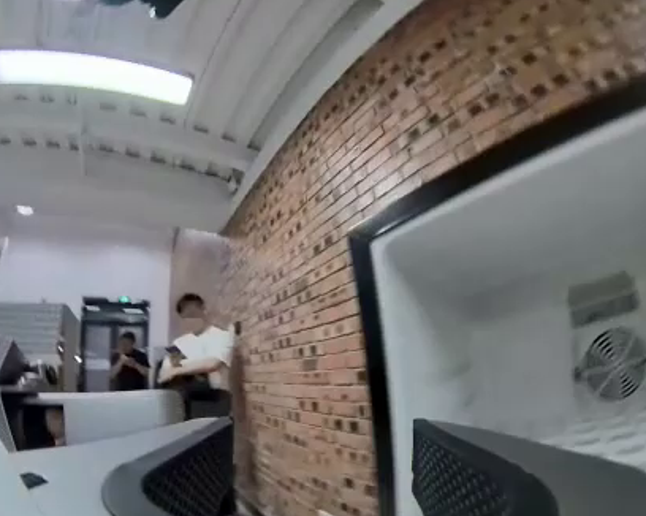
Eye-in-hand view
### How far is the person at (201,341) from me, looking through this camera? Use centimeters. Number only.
138.0

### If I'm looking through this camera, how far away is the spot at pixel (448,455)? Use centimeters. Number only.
5.2

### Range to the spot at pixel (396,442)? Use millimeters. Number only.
133

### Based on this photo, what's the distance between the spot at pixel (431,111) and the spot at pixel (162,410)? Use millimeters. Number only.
988

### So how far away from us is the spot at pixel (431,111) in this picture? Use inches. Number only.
28.6

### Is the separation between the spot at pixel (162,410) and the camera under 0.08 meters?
No

